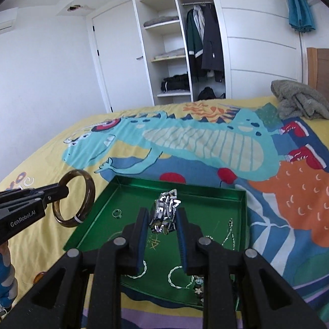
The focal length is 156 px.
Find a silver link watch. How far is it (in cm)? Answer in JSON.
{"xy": [164, 212], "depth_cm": 12.2}
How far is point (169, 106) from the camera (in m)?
0.925
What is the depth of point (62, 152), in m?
0.642
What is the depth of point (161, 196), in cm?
13.4
